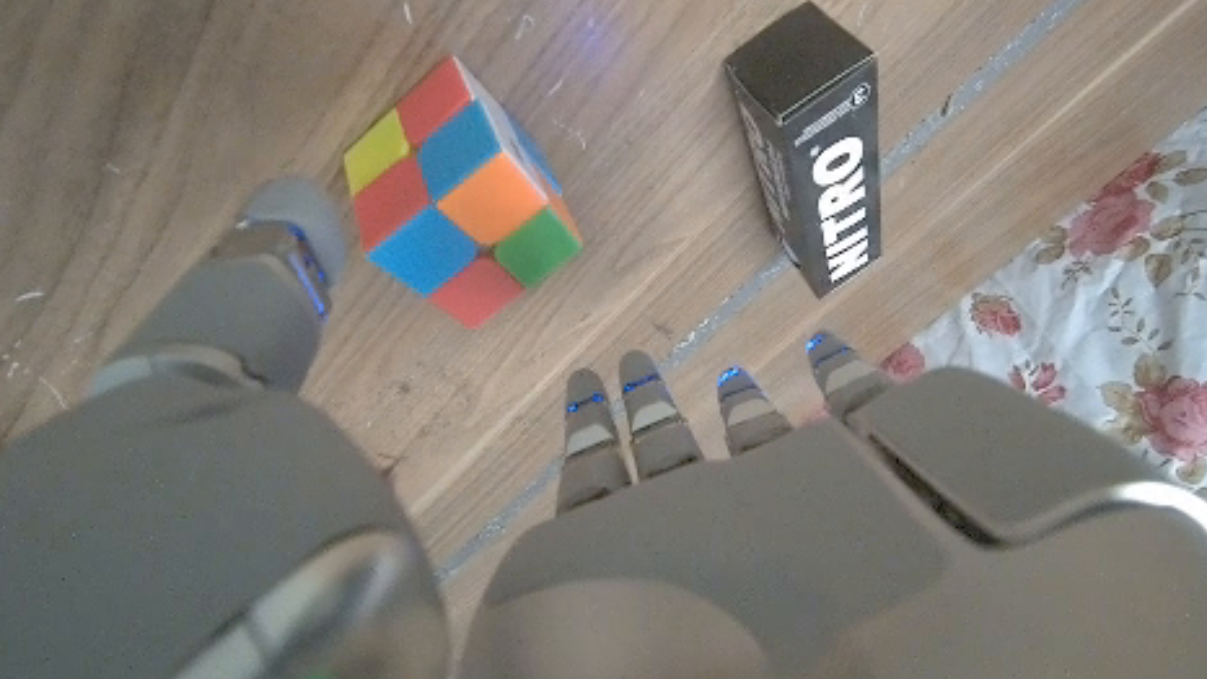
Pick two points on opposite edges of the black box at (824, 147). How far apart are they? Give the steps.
Actual span ≈ 12.4 cm
Edge pixels: (785, 14), (860, 268)
Span in the image = √((860 − 785)² + (268 − 14)²) = 265 px
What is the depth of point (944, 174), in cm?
36.9
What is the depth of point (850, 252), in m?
0.294
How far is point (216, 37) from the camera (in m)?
0.156
